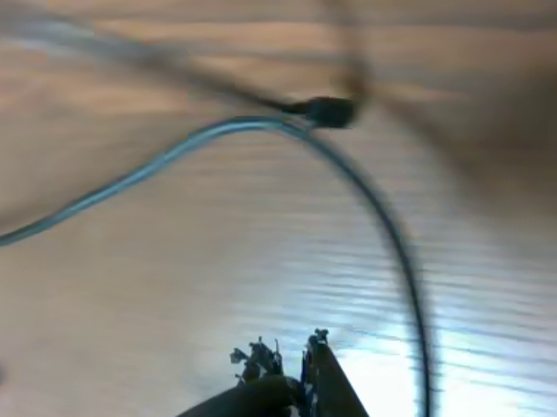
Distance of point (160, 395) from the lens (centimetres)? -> ~21.8 centimetres.
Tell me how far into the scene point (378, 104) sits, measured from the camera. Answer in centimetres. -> ~16.9 centimetres.
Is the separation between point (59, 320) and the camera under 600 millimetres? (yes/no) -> Yes.
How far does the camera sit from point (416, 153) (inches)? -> ~6.5 inches.
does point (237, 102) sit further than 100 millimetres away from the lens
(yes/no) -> Yes.
